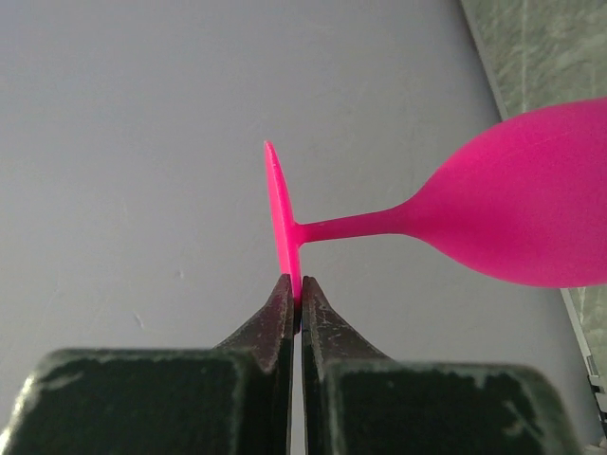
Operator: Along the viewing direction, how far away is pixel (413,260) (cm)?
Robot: About 41.1cm.
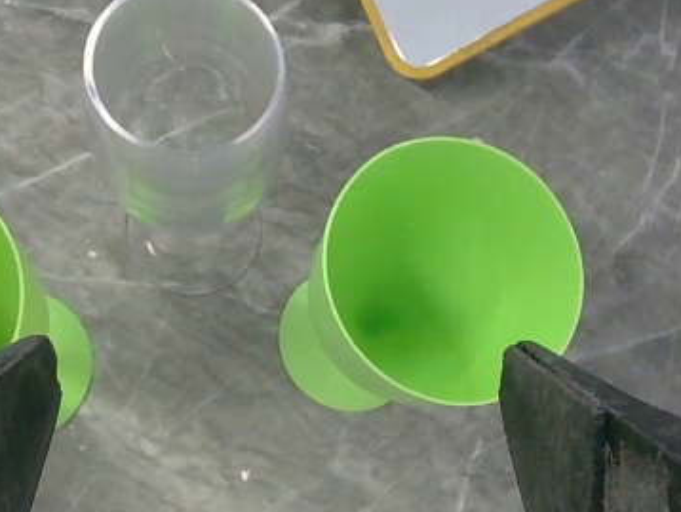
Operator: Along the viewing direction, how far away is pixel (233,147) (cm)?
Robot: About 21.0cm.
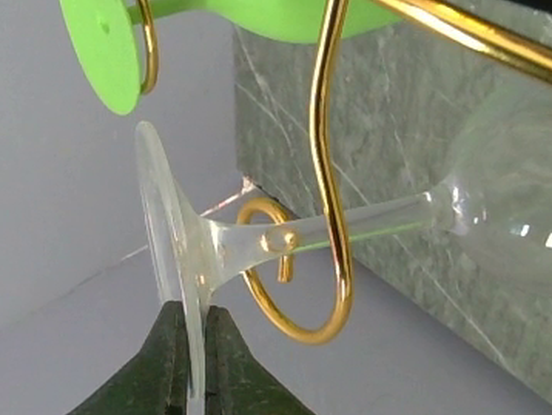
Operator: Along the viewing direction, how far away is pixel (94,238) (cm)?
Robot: About 62.4cm.
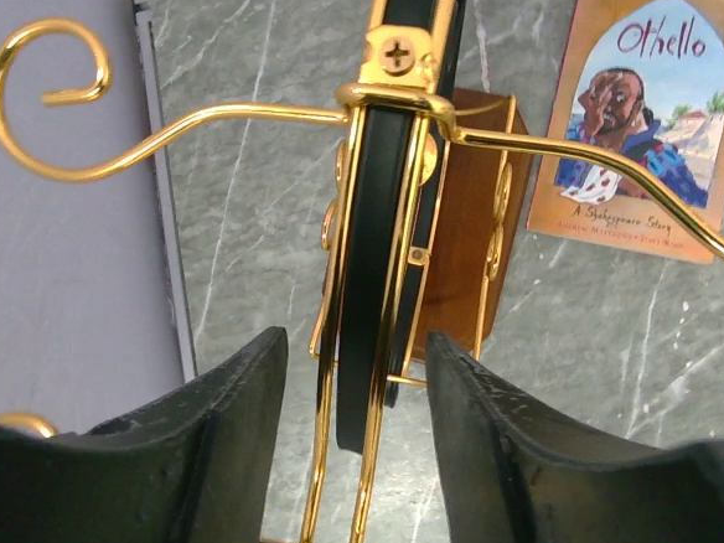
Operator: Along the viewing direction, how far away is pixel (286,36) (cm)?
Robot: About 40.8cm.
